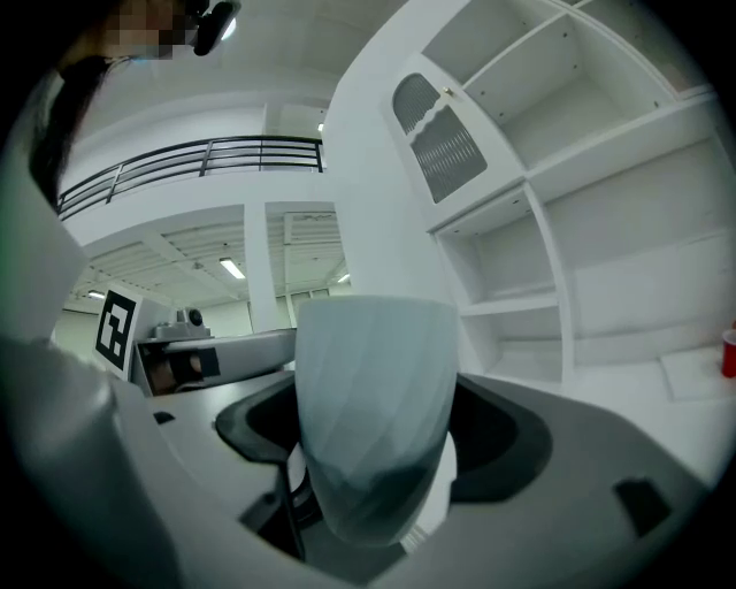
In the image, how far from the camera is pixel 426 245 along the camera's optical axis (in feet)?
2.764

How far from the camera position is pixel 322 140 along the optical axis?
2.128 meters

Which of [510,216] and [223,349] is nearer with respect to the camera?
[223,349]

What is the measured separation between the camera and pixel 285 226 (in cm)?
219.8

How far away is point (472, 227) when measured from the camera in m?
0.458

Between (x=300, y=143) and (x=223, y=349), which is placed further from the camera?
(x=300, y=143)

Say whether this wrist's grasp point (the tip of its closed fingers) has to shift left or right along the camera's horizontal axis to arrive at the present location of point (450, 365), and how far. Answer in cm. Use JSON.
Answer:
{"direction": "right", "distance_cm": 3.8}

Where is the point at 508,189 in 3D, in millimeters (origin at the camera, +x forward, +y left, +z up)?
(278, -291, 217)

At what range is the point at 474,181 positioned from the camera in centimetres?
33.1

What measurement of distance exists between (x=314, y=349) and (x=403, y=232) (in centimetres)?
101.2

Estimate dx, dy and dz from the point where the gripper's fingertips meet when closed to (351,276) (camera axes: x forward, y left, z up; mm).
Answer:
(1661, 194, 211)

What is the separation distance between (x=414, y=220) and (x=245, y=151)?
2.522 m

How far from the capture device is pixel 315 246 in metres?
3.312

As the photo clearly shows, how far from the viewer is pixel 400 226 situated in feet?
3.222

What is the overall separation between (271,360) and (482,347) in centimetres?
58.9

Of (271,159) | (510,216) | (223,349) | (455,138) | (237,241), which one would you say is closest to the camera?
(223,349)

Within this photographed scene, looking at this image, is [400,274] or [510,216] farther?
[400,274]

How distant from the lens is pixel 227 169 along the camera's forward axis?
5.008 feet

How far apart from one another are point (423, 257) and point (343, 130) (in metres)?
1.653

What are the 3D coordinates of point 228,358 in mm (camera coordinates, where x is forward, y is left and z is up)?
(92, 94, -44)

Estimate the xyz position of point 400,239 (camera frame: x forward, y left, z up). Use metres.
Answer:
(1.004, -0.177, 0.311)

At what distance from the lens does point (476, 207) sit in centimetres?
35.7

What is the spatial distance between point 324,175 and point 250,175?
0.860 meters

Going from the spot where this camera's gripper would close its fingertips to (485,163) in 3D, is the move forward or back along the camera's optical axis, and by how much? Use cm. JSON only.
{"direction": "forward", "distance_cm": 19.0}

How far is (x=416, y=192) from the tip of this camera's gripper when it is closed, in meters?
0.552

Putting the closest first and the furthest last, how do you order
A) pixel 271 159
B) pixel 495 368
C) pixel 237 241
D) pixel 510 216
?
pixel 510 216 < pixel 495 368 < pixel 271 159 < pixel 237 241

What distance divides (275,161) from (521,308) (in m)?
2.807
